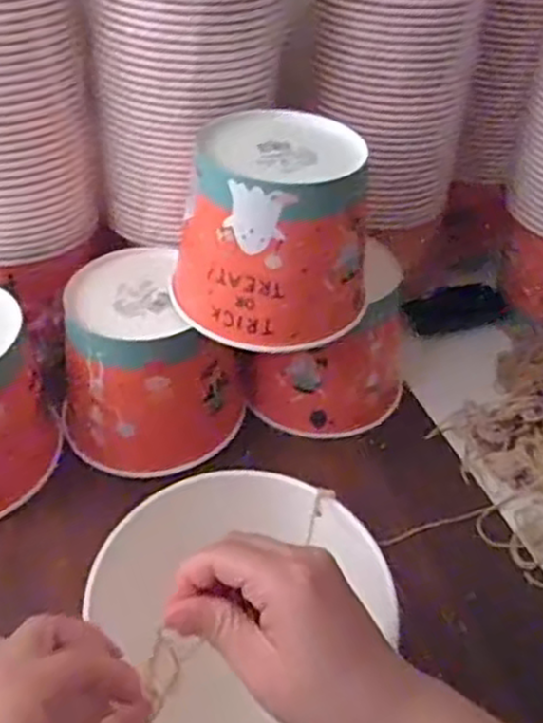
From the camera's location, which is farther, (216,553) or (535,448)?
(535,448)

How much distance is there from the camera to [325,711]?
33.5cm

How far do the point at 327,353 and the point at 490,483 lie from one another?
18.2 centimetres

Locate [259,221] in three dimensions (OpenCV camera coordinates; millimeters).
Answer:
(-9, -99, 512)

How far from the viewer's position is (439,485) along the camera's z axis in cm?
70.0

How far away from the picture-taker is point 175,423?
2.134 feet

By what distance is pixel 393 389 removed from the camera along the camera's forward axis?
2.450ft

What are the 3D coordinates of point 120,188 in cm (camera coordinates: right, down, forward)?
(-13.9, -15.9, 65.9)

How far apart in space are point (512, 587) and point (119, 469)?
0.329m

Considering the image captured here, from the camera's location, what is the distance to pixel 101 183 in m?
0.669

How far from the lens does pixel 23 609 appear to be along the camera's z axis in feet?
1.843

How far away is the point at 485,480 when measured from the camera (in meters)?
0.679

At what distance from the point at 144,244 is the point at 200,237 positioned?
0.152 metres

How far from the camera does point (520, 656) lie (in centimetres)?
58.5

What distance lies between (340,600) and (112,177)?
44.7 cm

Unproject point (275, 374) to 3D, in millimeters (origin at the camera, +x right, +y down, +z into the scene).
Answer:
(4, 9, 686)

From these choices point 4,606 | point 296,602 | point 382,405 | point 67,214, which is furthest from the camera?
point 382,405

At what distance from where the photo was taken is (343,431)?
711mm

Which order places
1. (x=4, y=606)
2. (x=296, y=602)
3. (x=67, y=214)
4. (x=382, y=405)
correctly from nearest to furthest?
(x=296, y=602) → (x=4, y=606) → (x=67, y=214) → (x=382, y=405)

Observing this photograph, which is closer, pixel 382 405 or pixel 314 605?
pixel 314 605

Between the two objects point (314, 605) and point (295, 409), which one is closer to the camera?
point (314, 605)

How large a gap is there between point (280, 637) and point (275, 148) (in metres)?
0.357

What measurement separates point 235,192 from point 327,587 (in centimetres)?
27.3
